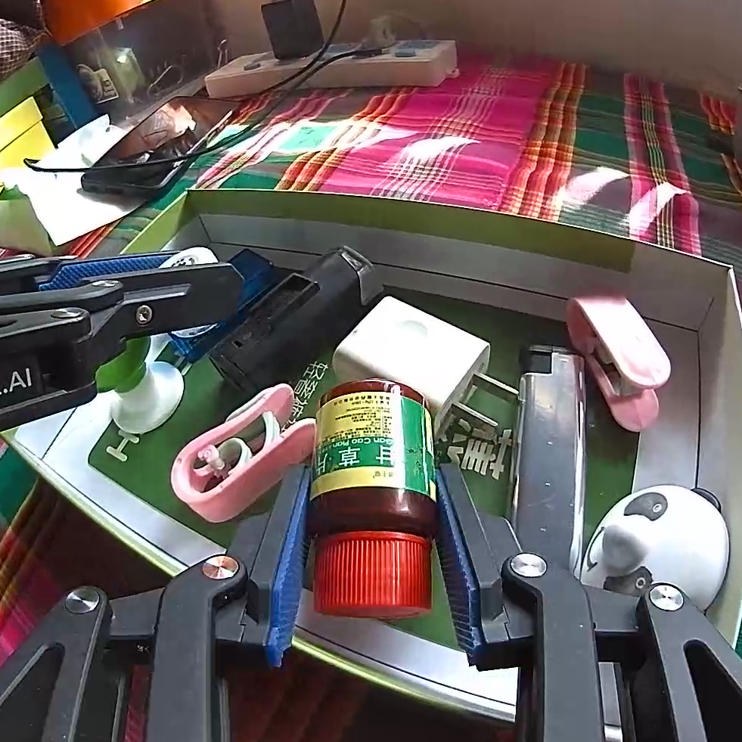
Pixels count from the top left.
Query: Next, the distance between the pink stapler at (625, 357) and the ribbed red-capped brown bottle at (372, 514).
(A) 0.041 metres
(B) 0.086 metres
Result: (B) 0.086 metres
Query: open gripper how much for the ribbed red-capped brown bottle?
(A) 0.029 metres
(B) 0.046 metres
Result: (A) 0.029 metres
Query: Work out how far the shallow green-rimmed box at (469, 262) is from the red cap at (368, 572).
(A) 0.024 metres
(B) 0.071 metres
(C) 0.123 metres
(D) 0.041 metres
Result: (C) 0.123 metres
